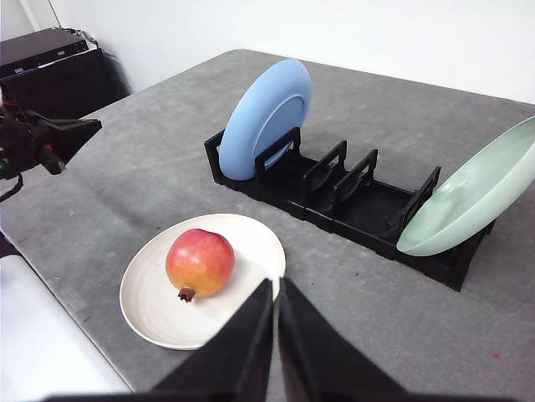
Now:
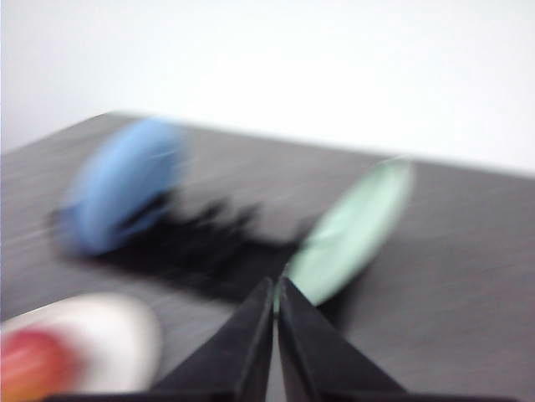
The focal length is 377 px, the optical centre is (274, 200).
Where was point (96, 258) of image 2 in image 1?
[239, 183]
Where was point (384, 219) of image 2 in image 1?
[522, 180]
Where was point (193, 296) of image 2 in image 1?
[316, 226]
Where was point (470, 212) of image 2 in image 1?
out of view
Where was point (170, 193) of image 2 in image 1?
[302, 131]
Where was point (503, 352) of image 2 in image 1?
out of view
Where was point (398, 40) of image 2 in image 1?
out of view
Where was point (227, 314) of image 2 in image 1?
[346, 246]
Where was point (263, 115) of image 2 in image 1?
[397, 52]
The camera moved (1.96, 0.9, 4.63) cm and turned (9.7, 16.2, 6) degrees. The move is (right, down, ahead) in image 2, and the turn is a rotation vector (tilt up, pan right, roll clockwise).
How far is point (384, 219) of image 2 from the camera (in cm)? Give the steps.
In image 1: (522, 180)
Lens distortion: small
Without the rotation = (522, 180) rotated by (-9.7, -16.2, -6) degrees = (391, 225)
Parallax in x = 391 - 384 = 7 px, too small to triangulate
Estimated depth ≈ 33.5 cm
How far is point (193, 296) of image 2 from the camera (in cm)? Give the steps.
In image 1: (316, 226)
Lens distortion: small
Without the rotation = (316, 226) rotated by (-9.7, -16.2, -6) degrees = (214, 293)
Parallax in x = 214 - 193 = 21 px
Pixels from centre = 214 - 274 = -60 px
Depth = (focal length * move right - pixels from centre * move ahead) / parallax = (377 * 1.96 - (-60) * 4.63) / 21 = (738.92 - (-277.8)) / 21 = 1016.72 / 21 = 48.4 cm
